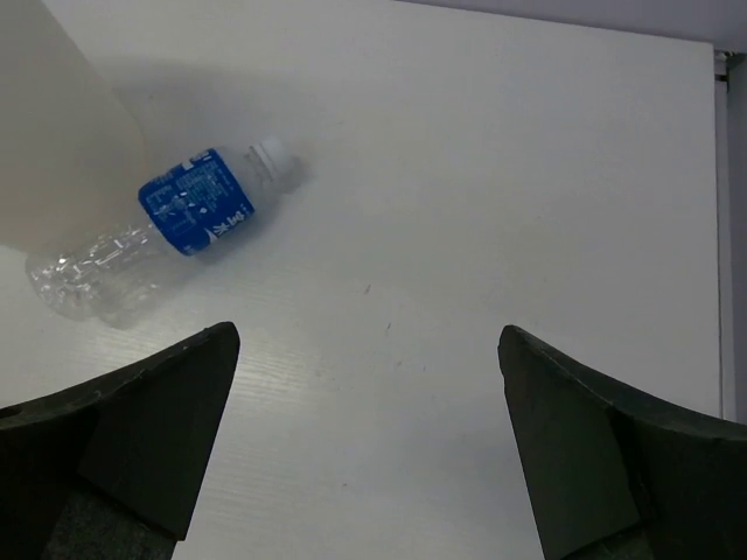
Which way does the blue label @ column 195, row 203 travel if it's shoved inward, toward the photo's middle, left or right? Right
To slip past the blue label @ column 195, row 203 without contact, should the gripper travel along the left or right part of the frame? Right
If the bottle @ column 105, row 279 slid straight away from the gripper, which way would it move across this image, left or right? Left
